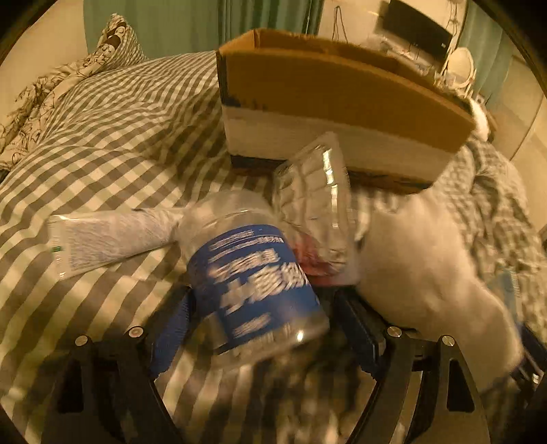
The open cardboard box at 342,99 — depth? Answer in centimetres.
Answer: 10.6
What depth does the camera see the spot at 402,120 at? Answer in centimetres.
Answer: 11.0
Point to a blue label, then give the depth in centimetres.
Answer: 253,283, 8.6 cm
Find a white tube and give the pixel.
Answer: 106,239
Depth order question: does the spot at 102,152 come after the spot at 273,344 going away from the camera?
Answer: yes
